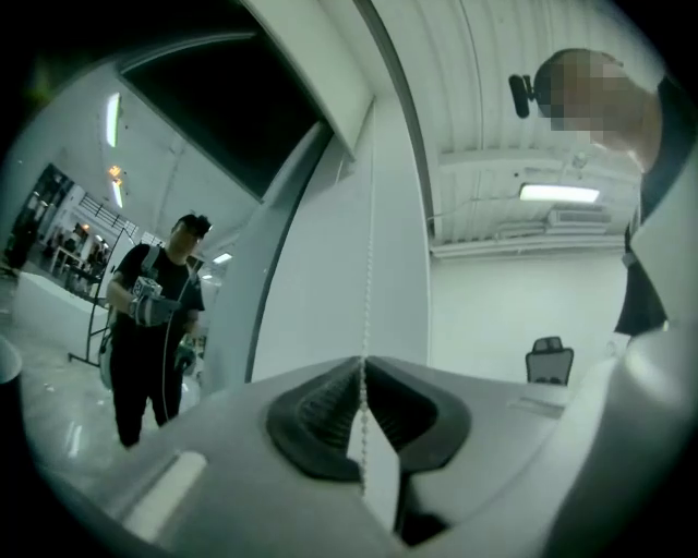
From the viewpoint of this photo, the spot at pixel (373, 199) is 34 centimeters away.
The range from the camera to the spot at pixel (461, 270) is 228 centimeters.
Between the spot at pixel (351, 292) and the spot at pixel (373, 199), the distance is 21 centimeters.
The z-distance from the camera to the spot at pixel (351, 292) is 27 centimeters.
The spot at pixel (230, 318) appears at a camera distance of 42 centimeters.
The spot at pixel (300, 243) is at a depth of 39 centimeters.
